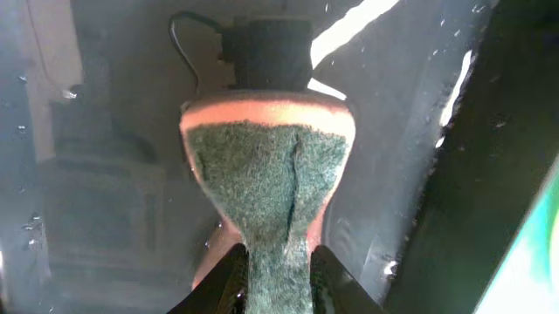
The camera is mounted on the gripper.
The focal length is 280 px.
The depth of the black tray located at [106, 175] is 107 millimeters.
The segment joining point [122, 94] and the black tray located at [106, 175] has a length of 33 millimeters.
The distance between the lens and point [442, 28] is 92 millimeters.
From where the picture was taken, point [350, 51] is about 94 millimeters away.
The camera depth at point [122, 94] is 97 millimeters.
The estimated depth of point [456, 229] from the camera is 99 millimeters.
